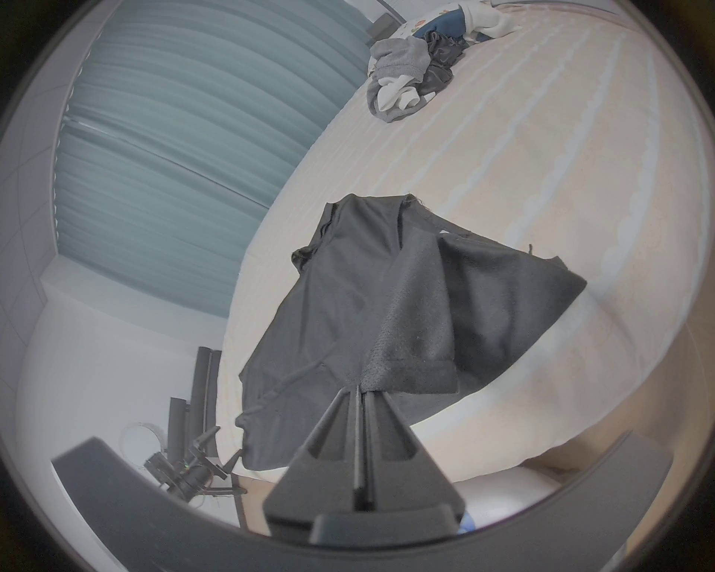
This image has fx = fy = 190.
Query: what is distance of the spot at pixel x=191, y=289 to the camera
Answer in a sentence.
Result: The distance between the lens and the spot at pixel x=191, y=289 is 177.1 cm.
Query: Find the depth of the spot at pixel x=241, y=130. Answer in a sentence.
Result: The depth of the spot at pixel x=241, y=130 is 103.3 cm.
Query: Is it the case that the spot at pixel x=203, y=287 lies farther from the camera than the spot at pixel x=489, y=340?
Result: Yep
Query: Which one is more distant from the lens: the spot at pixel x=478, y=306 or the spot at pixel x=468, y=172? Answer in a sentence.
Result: Looking at the spot at pixel x=478, y=306 and the spot at pixel x=468, y=172, the one further back is the spot at pixel x=468, y=172.
